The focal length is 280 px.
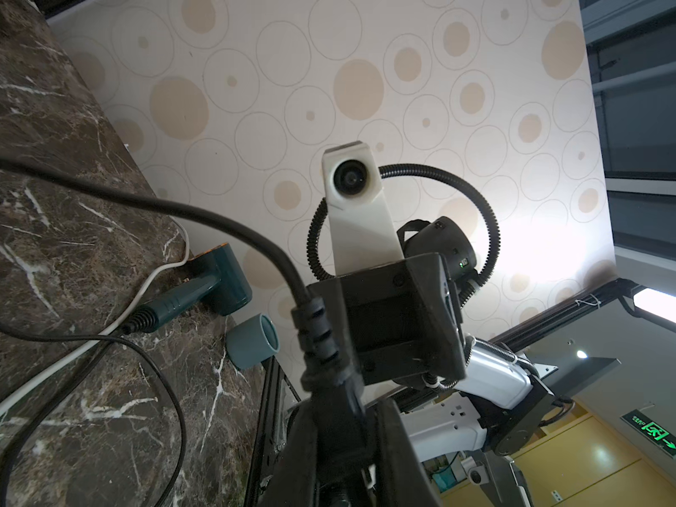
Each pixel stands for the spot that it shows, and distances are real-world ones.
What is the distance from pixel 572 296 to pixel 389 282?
86.2 centimetres

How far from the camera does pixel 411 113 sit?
60.4 cm

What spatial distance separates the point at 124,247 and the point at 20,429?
22.5 cm

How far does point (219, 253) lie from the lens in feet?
1.627

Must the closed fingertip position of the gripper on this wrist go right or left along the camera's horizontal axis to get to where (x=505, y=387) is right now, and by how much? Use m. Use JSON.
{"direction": "right", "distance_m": 0.221}

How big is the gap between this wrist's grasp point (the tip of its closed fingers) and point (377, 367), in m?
0.091

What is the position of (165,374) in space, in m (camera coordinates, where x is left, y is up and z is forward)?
(0.209, -0.138, 0.348)

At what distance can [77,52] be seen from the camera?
505mm

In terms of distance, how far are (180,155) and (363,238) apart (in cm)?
53.0

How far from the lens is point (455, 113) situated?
615 millimetres

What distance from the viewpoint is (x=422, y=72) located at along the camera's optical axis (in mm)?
587

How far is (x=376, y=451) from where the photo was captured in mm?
78

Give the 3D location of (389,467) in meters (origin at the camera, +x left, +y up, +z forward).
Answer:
(-0.012, -0.047, 0.066)

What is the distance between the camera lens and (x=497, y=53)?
595 mm

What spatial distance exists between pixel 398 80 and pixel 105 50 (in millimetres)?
544

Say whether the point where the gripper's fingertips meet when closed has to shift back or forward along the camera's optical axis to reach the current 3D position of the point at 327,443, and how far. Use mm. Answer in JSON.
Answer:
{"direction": "back", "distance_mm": 17}

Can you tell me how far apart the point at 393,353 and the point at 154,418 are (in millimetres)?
284

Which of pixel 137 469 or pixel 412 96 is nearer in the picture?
pixel 137 469

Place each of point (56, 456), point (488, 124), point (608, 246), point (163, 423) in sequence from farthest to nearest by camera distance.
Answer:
point (608, 246)
point (488, 124)
point (163, 423)
point (56, 456)

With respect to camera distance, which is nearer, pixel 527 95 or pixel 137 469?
pixel 137 469

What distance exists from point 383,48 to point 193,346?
2.025 ft

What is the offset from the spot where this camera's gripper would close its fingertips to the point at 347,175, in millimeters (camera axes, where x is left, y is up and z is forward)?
(-5, 98, 88)

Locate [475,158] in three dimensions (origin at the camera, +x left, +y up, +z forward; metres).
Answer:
(-0.316, 0.204, 0.644)

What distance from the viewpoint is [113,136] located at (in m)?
0.463

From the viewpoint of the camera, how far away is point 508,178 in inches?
26.19

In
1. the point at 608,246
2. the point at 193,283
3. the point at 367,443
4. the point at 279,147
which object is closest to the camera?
the point at 367,443

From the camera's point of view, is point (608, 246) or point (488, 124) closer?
point (488, 124)
